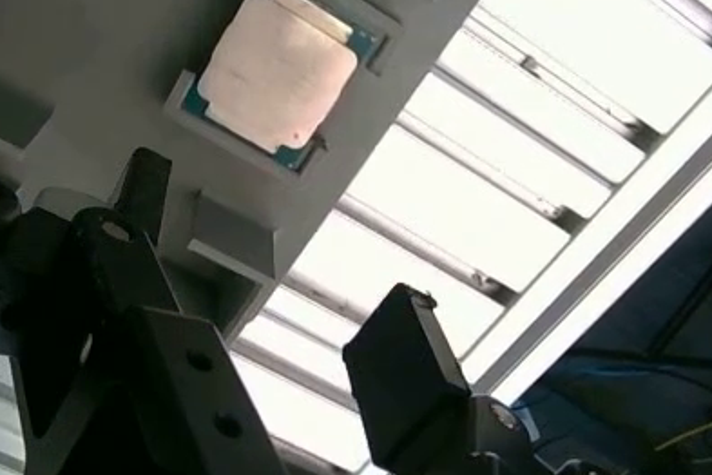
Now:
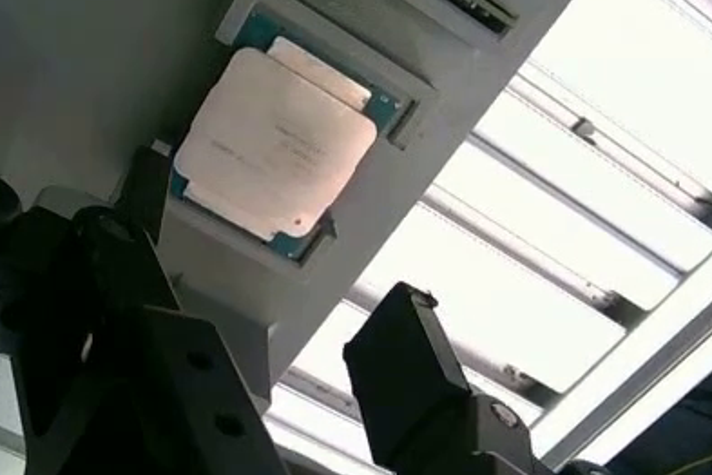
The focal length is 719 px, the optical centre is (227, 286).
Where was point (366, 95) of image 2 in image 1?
[349, 31]
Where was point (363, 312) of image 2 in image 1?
[351, 221]
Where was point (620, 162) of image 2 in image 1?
[559, 90]
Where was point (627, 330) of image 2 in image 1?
[572, 236]
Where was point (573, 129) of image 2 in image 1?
[521, 65]
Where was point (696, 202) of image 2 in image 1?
[625, 126]
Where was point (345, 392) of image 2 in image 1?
[337, 293]
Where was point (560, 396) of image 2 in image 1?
[518, 295]
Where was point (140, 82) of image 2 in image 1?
[169, 25]
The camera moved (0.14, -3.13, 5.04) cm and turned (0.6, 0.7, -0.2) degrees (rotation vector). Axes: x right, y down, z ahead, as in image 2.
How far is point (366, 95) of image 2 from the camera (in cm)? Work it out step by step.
In image 1: (349, 31)
Lens distortion: small
With the camera's turn undone = (349, 31) rotated by (-0.6, -0.7, 0.2) degrees = (340, 40)
Shift in y = 40 - 95 = -55 px
Pixels from centre = 40 - 286 = -246 px
Depth = (focal length * move down - pixels from centre * move ahead) / shift = (719 * (-3.13) - (-246) * 5.04) / (-55) = (-2250.47 - (-1239.84)) / (-55) = -1010.63 / (-55) = 18.4 cm
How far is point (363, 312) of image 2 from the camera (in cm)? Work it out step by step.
In image 1: (351, 221)
Lens distortion: small
With the camera's turn undone = (351, 221) rotated by (-0.6, -0.7, 0.2) degrees = (342, 229)
Shift in y = 229 - 312 = -83 px
Pixels from centre = 229 - 286 = -57 px
Depth = (focal length * move down - pixels from centre * move ahead) / shift = (719 * (-3.13) - (-57) * 5.04) / (-83) = (-2250.47 - (-287.28)) / (-83) = -1963.19 / (-83) = 23.7 cm
